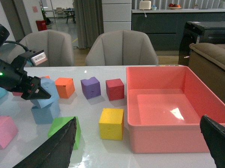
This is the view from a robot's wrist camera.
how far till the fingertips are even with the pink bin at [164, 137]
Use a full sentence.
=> The remaining forward travel before the fingers are even with the pink bin at [164, 137] is 15.6 centimeters.
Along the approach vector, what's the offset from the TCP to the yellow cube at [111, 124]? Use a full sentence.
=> Along the tool axis, the yellow cube at [111, 124] sits beyond the tool tip by 20.4 centimeters.
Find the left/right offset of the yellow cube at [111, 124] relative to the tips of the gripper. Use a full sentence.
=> The left/right gap between the gripper fingers and the yellow cube at [111, 124] measures 3.0 centimeters to the left.
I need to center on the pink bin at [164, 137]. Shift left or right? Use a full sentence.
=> Relative to the end effector, the pink bin at [164, 137] falls on the right.
